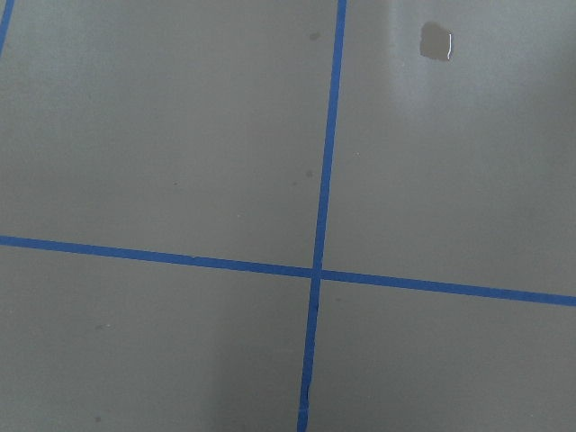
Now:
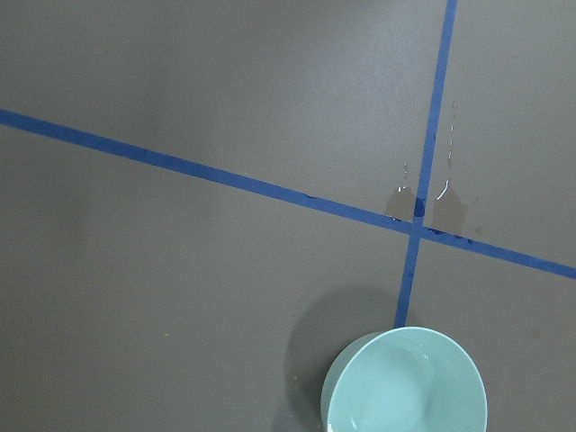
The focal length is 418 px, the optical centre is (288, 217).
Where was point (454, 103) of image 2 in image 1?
out of view
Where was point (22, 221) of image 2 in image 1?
[431, 349]
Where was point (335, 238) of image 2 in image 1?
out of view
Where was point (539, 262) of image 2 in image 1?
out of view
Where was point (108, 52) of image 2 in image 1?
[455, 230]
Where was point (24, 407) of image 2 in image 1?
out of view
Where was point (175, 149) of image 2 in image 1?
[510, 286]
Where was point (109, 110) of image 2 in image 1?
[464, 268]
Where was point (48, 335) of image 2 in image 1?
[461, 420]
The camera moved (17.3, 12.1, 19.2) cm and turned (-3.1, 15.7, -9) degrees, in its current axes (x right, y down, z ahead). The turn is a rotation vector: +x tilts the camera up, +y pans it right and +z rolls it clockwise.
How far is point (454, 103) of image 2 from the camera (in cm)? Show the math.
In image 1: out of view, so can't triangulate
Estimated depth ≈ 35.9 cm
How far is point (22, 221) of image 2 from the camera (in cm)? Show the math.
In image 1: (431, 349)
Lens distortion: small
Corrected for the turn = (431, 349) rotated by (3.1, -15.7, 9) degrees = (292, 330)
Disparity in x = 292 - 22 = 270 px
Pixels from centre = 292 - 288 = 4 px
Depth = (focal length × move right - pixels from centre × move ahead) / disparity = (418 × 17.3 - 4 × 19.2) / 270 = (7231.4 - 76.8) / 270 = 7154.6 / 270 = 26.5 cm
